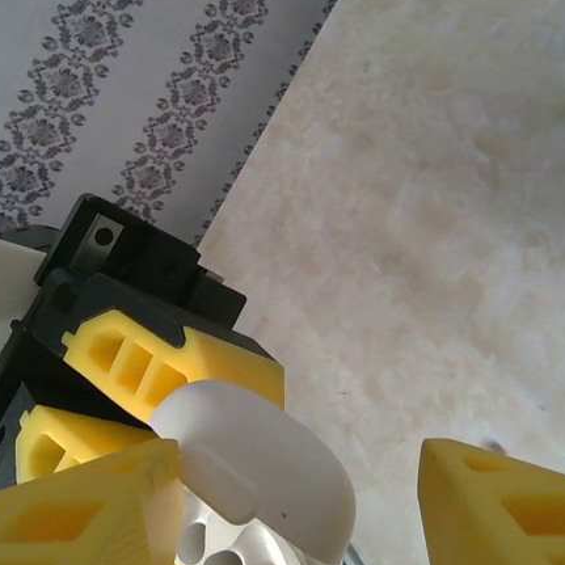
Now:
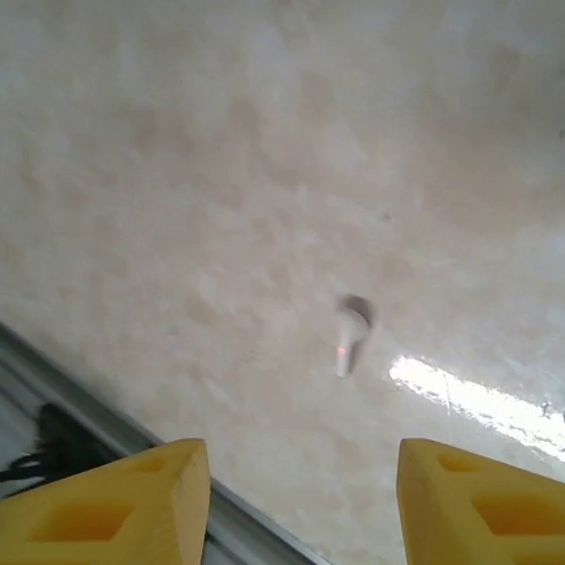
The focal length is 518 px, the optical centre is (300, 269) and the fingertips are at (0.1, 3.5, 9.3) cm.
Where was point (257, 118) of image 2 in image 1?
[480, 299]
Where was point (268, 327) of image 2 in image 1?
[422, 429]
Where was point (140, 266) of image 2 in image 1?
[341, 338]
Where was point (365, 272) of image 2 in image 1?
[511, 432]
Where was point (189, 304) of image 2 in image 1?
[367, 383]
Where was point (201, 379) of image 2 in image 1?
[350, 434]
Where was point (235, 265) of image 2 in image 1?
[417, 377]
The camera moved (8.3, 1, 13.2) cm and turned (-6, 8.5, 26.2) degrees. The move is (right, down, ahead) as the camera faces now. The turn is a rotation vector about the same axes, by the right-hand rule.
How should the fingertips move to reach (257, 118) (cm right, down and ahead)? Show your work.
In image 1: (480, 299)
Lens distortion: small
Corrected for the turn = (480, 299) rotated by (6, -8.5, -26.2) degrees = (384, 183)
Shift in x = 384 − 257 = 127 px
Pixels from centre = 384 − 300 = 84 px
Depth = (focal length × move right − pixels from centre × move ahead) ÷ shift = (518 × 8.3 − 84 × 13.2) ÷ 127 = (4299.4 − 1108.8) ÷ 127 = 3190.6 ÷ 127 = 25.1 cm
Right of the camera = (x − centre x) × depth ÷ focal length = (257 − 300) × 25.1 ÷ 518 = -2.1 cm
Down from the camera = (y − centre y) × depth ÷ focal length = (118 − 269) × 25.1 ÷ 518 = -7.3 cm
From the fingertips = (right, down, depth) − fingertips = (-2.1, -7.3, 25.1) − (0.1, 3.5, 9.3) = (-2.2, -10.8, 15.8) cm
Is that point where the fingertips would close? no
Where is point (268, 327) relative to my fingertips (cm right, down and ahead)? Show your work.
In image 1: (422, 429)
Lens distortion: small
Corrected for the turn = (422, 429) rotated by (6, -8.5, -26.2) degrees = (387, 320)
Shift in x = 387 − 268 = 119 px
Pixels from centre = 387 − 300 = 87 px
Depth = (focal length × move right − pixels from centre × move ahead) ÷ shift = (518 × 8.3 − 87 × 13.2) ÷ 119 = (4299.4 − 1148.4) ÷ 119 = 3151 ÷ 119 = 26.5 cm
Right of the camera = (x − centre x) × depth ÷ focal length = (268 − 300) × 26.5 ÷ 518 = -1.6 cm
Down from the camera = (y − centre y) × depth ÷ focal length = (327 − 269) × 26.5 ÷ 518 = 3.0 cm
From the fingertips = (right, down, depth) − fingertips = (-1.6, 3.0, 26.5) − (0.1, 3.5, 9.3) = (-1.7, -0.5, 17.2) cm
Is that point where the fingertips would close? no
